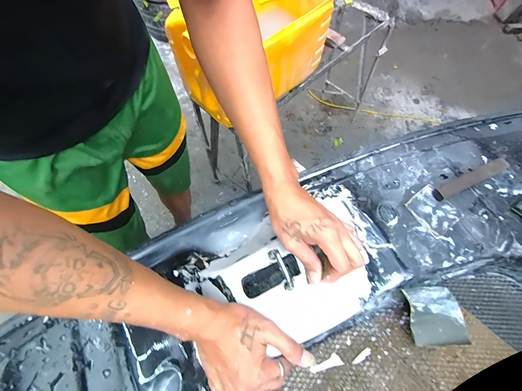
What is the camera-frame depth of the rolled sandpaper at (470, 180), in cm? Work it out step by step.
Edges: (433, 196), (506, 160)
Actual span across the line of sight ≈ 13.1 cm
Span in the image = sqrt((506 - 433)^2 + (196 - 160)^2) = 81 px
Focal length ≈ 260 px
Depth = focal length * actual span / span in the image = 260 * 13.1 / 81 = 42.0 cm
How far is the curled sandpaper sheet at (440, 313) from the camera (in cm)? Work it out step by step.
Edges: (401, 289), (470, 343)
Actual span across the line of sight ≈ 12.4 cm
Span in the image = sqrt((470 - 401)^2 + (343 - 289)^2) = 88 px
Depth = focal length * actual span / span in the image = 260 * 12.4 / 88 = 36.6 cm
